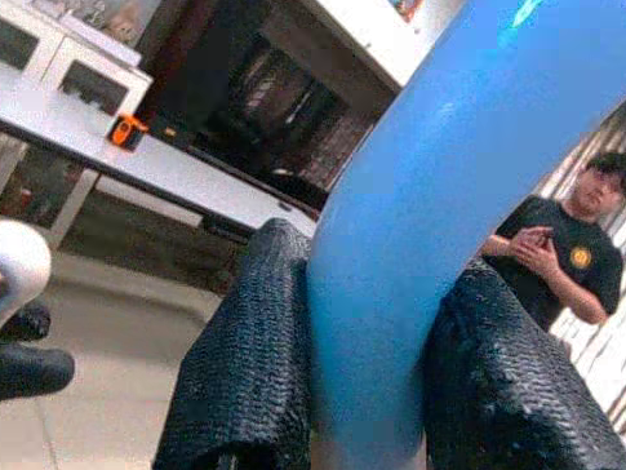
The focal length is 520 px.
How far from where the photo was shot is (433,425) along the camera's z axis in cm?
7.7

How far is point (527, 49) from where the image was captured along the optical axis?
7.0 cm

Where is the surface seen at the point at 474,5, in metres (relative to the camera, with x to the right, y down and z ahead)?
(0.025, -0.036, 0.080)

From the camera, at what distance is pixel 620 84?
71 millimetres

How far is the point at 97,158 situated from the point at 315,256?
1036 millimetres

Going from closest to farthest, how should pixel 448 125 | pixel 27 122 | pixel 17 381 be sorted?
pixel 448 125 → pixel 17 381 → pixel 27 122

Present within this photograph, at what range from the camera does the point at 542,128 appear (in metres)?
0.074

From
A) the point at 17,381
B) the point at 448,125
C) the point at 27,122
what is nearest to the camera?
the point at 448,125

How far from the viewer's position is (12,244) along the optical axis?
0.177 metres

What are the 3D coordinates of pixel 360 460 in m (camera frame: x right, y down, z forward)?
(0.007, 0.035, 0.083)

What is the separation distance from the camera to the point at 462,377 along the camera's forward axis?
7.0 cm

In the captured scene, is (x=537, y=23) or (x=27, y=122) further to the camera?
(x=27, y=122)

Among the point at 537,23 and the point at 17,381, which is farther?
the point at 17,381

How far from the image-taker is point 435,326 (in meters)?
0.077

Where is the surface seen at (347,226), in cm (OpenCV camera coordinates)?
(0.5, -0.1, 7.3)

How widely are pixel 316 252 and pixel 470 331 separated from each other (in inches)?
0.94

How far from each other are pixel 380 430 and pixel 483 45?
0.059 metres

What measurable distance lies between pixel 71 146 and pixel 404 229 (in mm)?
1044

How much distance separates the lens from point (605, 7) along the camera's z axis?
6.5cm

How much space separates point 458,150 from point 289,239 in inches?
1.44

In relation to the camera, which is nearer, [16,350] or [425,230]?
[425,230]

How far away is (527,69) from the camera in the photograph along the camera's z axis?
71 mm

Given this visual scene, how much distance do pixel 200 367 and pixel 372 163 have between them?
0.035m
